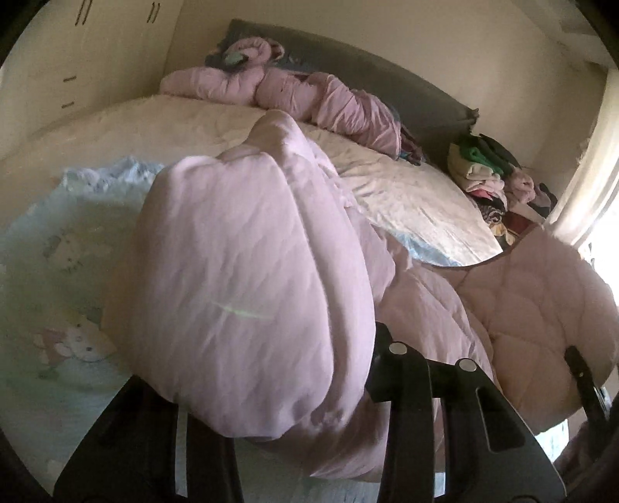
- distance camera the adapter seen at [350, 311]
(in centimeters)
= Adapter not visible.
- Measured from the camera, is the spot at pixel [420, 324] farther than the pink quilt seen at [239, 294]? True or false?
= True.
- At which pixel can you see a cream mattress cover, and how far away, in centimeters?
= [193, 120], 71.3 centimetres
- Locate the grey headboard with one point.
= [387, 74]
